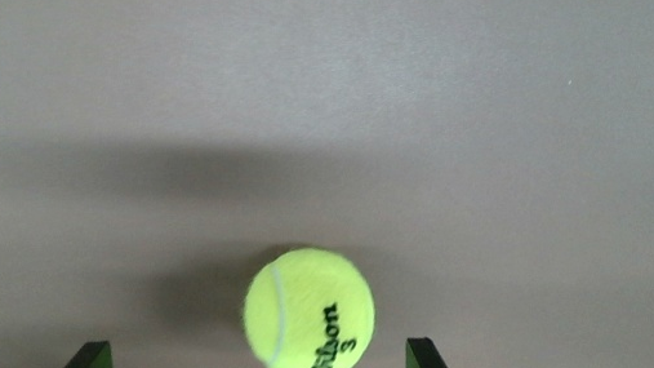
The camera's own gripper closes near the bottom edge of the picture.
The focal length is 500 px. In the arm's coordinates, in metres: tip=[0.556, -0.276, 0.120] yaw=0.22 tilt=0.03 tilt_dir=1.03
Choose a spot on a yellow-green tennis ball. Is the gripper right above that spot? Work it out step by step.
Yellow-green tennis ball: at (308, 304)
Going straight down, the gripper lands at: (266, 269)
Error right in the picture ≈ 0.021 m
Error up in the picture ≈ -0.012 m
Picture right, in the arm's axes = (cos(yaw), sin(yaw)) = (cos(0.22), sin(0.22)) = (0.976, 0.218)
Picture up, in the arm's axes = (-sin(yaw), cos(yaw)) = (-0.218, 0.976)
Move = error right × picture right + error up × picture up = 0.021 × (0.976, 0.218) + (-0.012) × (-0.218, 0.976) = (0.023, -0.007) m
Goal = tip + move = (0.556, -0.276) + (0.023, -0.007) = (0.579, -0.283) m
Length of the move = √(0.023² + (-0.007)²) = 0.024 m
Lined up (within 0.02 m)? 0.024 ≥ 0.02, so no
